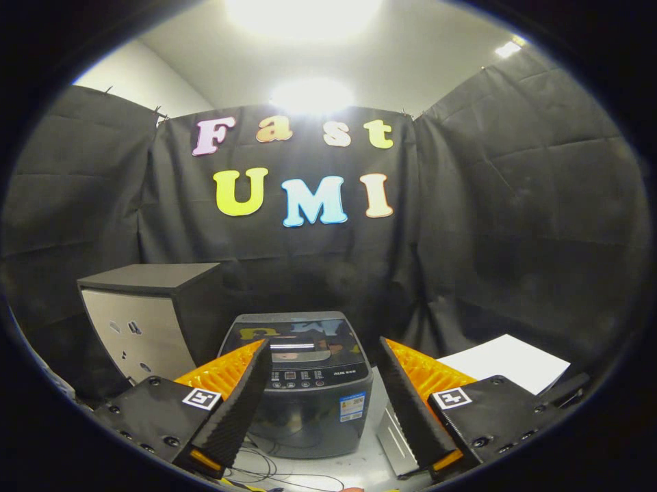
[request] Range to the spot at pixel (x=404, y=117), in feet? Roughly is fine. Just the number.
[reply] 4
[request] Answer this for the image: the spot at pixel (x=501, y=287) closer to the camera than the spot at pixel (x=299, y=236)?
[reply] yep
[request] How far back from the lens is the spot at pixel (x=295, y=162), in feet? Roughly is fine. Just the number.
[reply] 4
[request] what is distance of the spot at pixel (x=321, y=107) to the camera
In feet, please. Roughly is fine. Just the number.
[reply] 4
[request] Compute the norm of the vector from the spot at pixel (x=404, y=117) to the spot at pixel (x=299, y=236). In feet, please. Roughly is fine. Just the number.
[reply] 4
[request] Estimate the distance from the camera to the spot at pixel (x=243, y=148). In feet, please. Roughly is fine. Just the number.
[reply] 4
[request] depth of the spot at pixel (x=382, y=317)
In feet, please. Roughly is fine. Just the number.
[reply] 4
